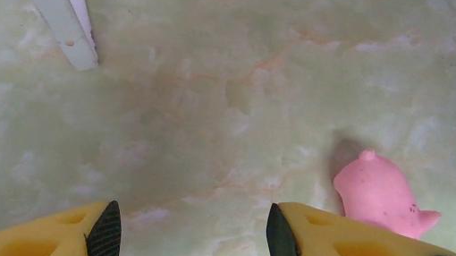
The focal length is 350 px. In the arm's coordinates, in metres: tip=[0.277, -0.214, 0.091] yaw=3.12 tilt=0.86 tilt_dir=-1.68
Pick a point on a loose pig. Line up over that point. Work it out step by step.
Loose pig: pixel (379, 193)
Spot straight below the gripper: (177, 204)
Error right in the image ≈ 0.087 m
Error up in the image ≈ 0.006 m
Image right, in the arm's axes = (cos(yaw), sin(yaw)) = (cos(3.12), sin(3.12)) = (-1.000, 0.022)
Image up, in the arm's axes = (-sin(yaw), cos(yaw)) = (-0.022, -1.000)
Move = error right × image right + error up × image up = 0.087 × (-1.000, 0.022) + 0.006 × (-0.022, -1.000) = (-0.087, -0.004) m
Goal = tip + move = (0.277, -0.214) + (-0.087, -0.004) = (0.190, -0.218) m
Length of the move = √((-0.087)² + (-0.004)²) = 0.087 m
Lined up already (within 0.02 m)? 0.087 ≥ 0.02, so no
